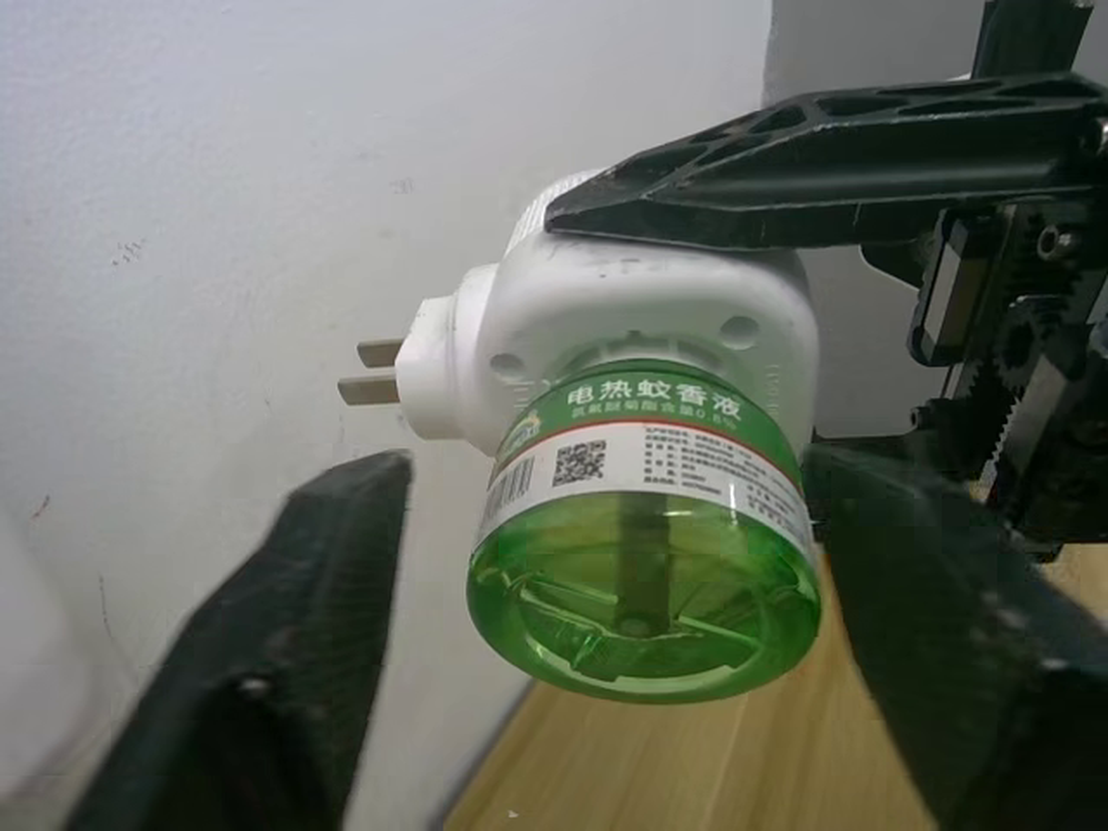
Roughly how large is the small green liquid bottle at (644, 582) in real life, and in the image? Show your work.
Physical size ≈ 4.6 cm
Edge pixels: (644, 360), (644, 702)
Apparent size = 702 − 360 = 342 px
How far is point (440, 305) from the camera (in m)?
0.112
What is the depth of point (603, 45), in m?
0.339
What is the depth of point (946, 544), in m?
0.069
